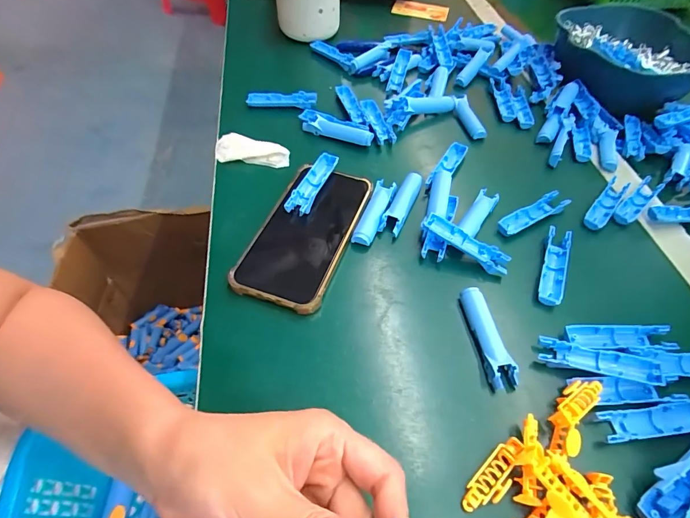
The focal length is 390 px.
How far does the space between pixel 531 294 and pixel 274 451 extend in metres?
0.23

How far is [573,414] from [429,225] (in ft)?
0.55

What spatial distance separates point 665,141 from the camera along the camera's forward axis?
43.3cm

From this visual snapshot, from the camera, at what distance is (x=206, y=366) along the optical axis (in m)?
0.29

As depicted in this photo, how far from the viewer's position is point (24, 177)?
1.95m

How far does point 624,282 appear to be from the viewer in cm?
33.4

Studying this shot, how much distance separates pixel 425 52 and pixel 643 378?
18.88 inches

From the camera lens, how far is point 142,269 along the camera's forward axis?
862 millimetres

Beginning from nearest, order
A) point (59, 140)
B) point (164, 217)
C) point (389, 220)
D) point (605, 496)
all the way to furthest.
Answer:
point (605, 496)
point (389, 220)
point (164, 217)
point (59, 140)

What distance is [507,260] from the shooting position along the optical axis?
32.3 centimetres

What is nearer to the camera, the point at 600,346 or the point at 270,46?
the point at 600,346

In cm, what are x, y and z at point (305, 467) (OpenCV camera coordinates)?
(-1.8, 9.3, 17.9)

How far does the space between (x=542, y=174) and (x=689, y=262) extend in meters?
0.16

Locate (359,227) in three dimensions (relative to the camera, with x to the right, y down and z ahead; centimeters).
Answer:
(1.2, -2.7, 33.5)

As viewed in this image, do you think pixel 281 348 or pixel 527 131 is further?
pixel 527 131

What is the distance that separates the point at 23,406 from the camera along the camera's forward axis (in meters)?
0.26

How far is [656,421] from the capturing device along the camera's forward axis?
247 mm

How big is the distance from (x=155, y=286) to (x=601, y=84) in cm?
90.2

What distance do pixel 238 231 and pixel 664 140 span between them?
48.5 cm

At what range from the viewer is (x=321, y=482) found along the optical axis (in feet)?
0.59

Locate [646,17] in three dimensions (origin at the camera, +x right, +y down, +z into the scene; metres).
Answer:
(0.436, -0.349, 0.537)

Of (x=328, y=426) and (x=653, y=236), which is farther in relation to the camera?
(x=653, y=236)

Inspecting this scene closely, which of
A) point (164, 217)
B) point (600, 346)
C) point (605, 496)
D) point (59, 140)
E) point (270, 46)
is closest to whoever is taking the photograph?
point (605, 496)
